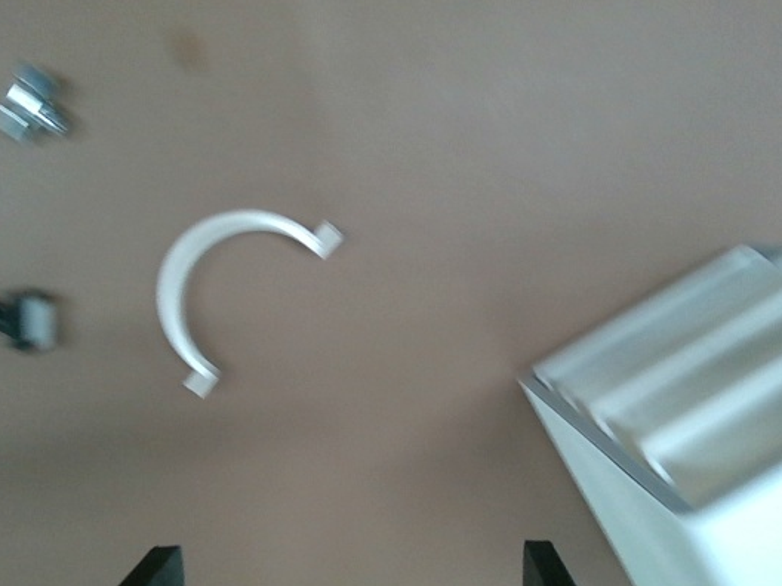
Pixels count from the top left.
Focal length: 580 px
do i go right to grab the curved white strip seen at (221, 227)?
No
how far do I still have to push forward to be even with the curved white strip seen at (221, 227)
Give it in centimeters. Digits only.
35.8
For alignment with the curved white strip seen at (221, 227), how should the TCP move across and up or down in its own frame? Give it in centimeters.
left by 14.3, then up by 13.0
